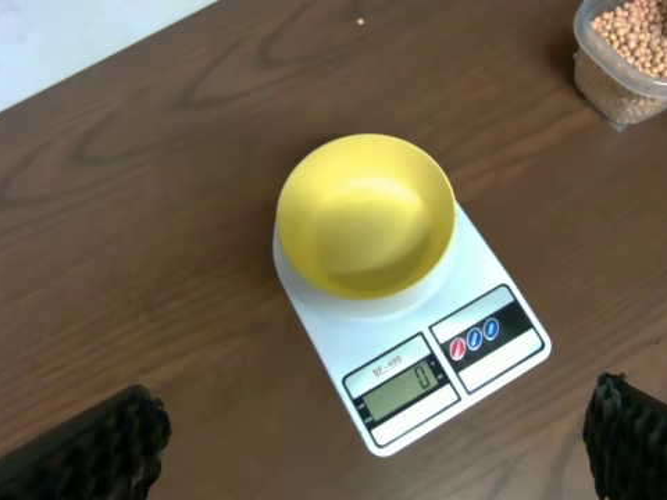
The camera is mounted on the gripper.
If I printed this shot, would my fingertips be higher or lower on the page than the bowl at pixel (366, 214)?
Lower.
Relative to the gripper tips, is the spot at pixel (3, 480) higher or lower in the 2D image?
Lower.
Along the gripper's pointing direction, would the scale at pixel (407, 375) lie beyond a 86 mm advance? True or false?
True.
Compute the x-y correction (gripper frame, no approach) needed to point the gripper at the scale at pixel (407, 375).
2.3 cm right, 15.1 cm down.
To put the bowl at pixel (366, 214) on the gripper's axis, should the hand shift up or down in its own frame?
Down.
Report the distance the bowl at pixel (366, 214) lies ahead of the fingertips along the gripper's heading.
Roughly 24.6 cm.
